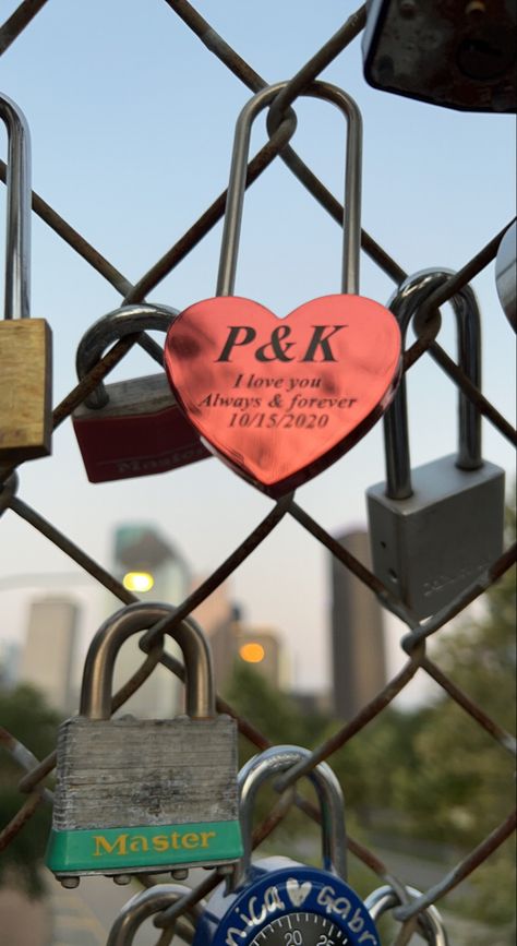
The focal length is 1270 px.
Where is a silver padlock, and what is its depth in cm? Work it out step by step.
Position in the image: (442, 490)
Edge pixels: (429, 614), (442, 271)
Size in the image = sqrt((442 - 429)^2 + (614 - 271)^2) = 343 px
Real size: about 8.5 cm
Distance from the camera = focal length * real size / size in the image = 1270 * 8.5 / 343 = 31.5 cm
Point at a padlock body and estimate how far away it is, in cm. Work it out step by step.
Position in the image: (145, 797)
Edge pixels: (53, 812), (235, 779)
Size in the image = sqrt((235 - 53)^2 + (812 - 779)^2) = 185 px
Real size: about 3.6 cm
Distance from the camera = focal length * real size / size in the image = 1270 * 3.6 / 185 = 24.7 cm
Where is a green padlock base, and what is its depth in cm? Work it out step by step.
Position in the image: (142, 847)
Edge pixels: (46, 855), (240, 840)
Size in the image = sqrt((240 - 46)^2 + (855 - 840)^2) = 195 px
Real size: about 3.8 cm
Distance from the camera = focal length * real size / size in the image = 1270 * 3.8 / 195 = 24.7 cm
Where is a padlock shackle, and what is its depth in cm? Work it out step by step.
Position in the image: (465, 361)
Edge pixels: (408, 497), (447, 270)
Size in the image = sqrt((447 - 408)^2 + (497 - 270)^2) = 230 px
Real size: about 5.7 cm
Distance from the camera = focal length * real size / size in the image = 1270 * 5.7 / 230 = 31.5 cm
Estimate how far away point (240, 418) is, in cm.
24.6
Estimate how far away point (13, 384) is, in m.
0.24
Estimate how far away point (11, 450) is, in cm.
23.8
